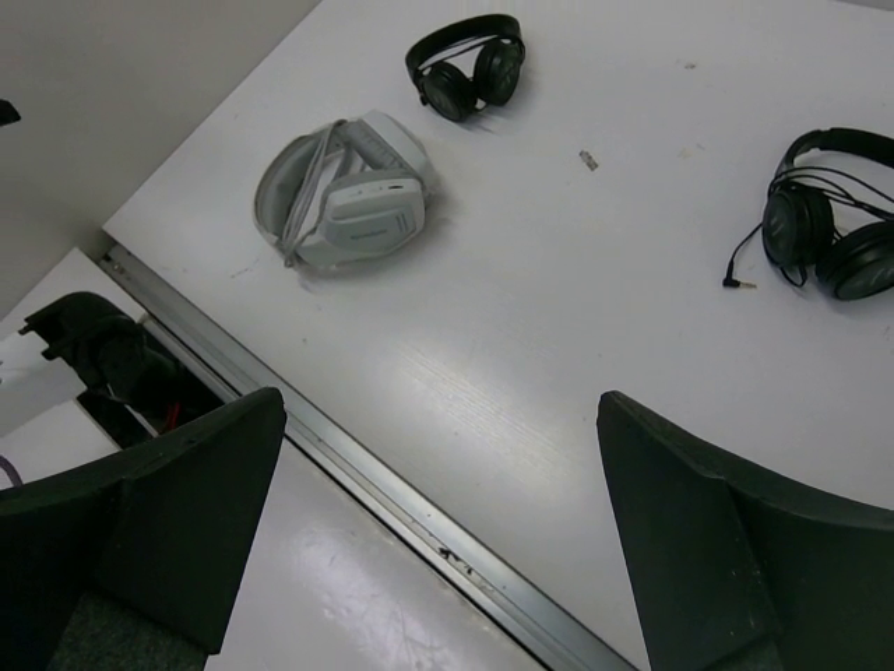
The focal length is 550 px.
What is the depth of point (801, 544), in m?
0.061
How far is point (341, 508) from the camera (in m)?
0.499
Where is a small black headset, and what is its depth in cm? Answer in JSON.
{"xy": [855, 262], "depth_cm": 42.6}
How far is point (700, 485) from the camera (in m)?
0.086
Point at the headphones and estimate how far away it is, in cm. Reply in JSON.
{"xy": [444, 90], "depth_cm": 62.9}
